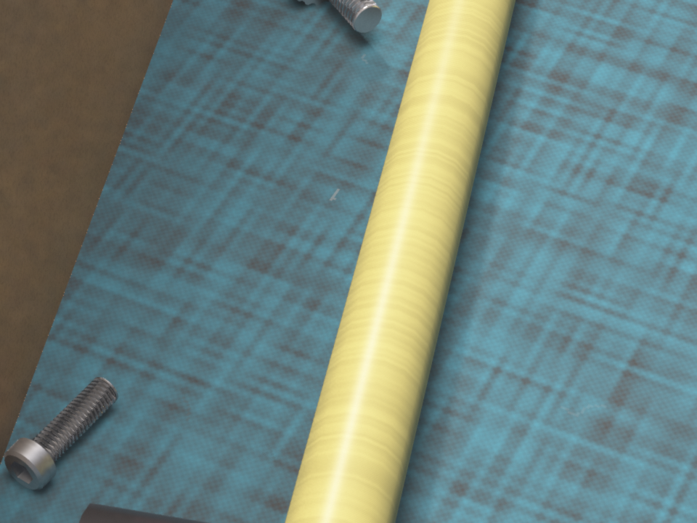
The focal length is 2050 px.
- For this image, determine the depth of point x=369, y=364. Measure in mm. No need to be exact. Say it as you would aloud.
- Four hundred ninety-one millimetres.
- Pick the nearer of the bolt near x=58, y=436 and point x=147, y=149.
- The bolt near x=58, y=436.
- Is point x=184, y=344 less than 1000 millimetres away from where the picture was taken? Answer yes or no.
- Yes.
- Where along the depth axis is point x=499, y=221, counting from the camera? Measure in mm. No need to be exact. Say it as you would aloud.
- Five hundred sixty millimetres.
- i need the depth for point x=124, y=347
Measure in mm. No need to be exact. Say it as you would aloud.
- Five hundred twenty-eight millimetres.
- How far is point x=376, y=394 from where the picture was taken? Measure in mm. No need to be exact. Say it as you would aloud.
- Four hundred eighty-four millimetres.
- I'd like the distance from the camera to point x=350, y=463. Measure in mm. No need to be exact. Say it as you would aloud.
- Four hundred seventy millimetres.
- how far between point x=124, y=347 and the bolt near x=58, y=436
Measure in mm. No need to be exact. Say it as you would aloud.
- Forty millimetres.
